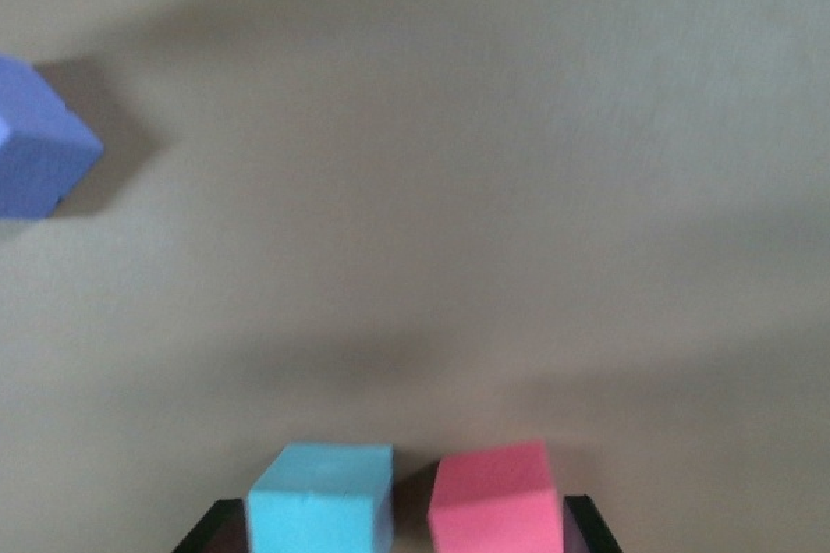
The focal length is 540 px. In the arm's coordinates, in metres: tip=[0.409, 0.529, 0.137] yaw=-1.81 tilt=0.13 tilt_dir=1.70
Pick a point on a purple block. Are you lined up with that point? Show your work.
Purple block: pixel (43, 146)
Spot straight below the gripper: (449, 376)
Error right in the picture ≈ -0.191 m
Error up in the picture ≈ 0.123 m
Picture right, in the arm's axes = (cos(yaw), sin(yaw)) = (cos(-1.81), sin(-1.81)) = (-0.237, -0.972)
Picture up, in the arm's axes = (-sin(yaw), cos(yaw)) = (0.972, -0.237)
Move = error right · picture right + error up · picture up = -0.191 · (-0.237, -0.972) + 0.123 · (0.972, -0.237) = (0.165, 0.157) m
Goal = tip + move = (0.409, 0.529) + (0.165, 0.157) = (0.574, 0.686) m
Length of the move = √(0.165² + 0.157²) = 0.228 m
Lined up (within 0.02 m)? 0.228 ≥ 0.02, so no
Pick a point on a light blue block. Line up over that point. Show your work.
Light blue block: pixel (319, 507)
Spot straight below the gripper: (449, 376)
Error right in the picture ≈ -0.057 m
Error up in the picture ≈ -0.049 m
Picture right, in the arm's axes = (cos(yaw), sin(yaw)) = (cos(-1.81), sin(-1.81)) = (-0.237, -0.972)
Picture up, in the arm's axes = (-sin(yaw), cos(yaw)) = (0.972, -0.237)
Move = error right · picture right + error up · picture up = -0.057 · (-0.237, -0.972) + (-0.049) · (0.972, -0.237) = (-0.034, 0.067) m
Goal = tip + move = (0.409, 0.529) + (-0.034, 0.067) = (0.375, 0.596) m
Length of the move = √((-0.034)² + 0.067²) = 0.075 m
Lined up before moving (within 0.02 m)? 0.075 ≥ 0.02, so no
